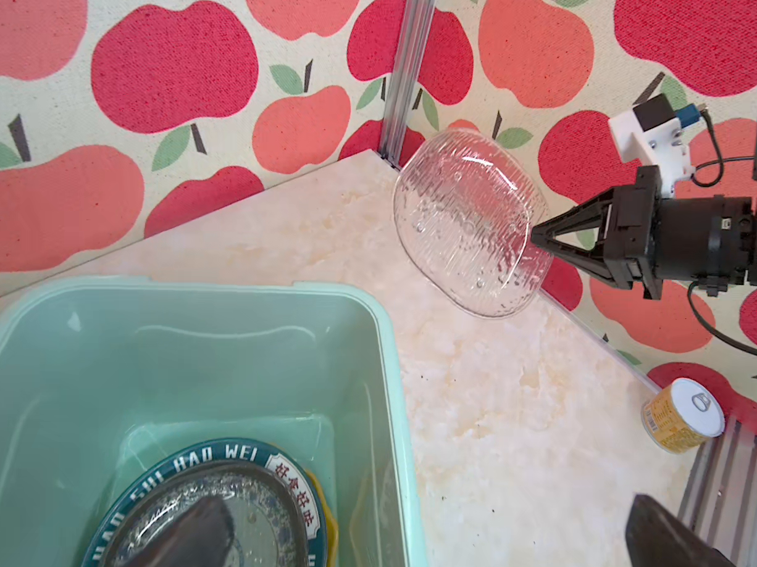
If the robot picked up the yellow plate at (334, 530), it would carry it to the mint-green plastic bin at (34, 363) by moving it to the left in the frame.
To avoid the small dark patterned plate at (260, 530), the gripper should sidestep right.
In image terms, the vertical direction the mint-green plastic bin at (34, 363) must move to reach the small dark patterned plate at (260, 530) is down.
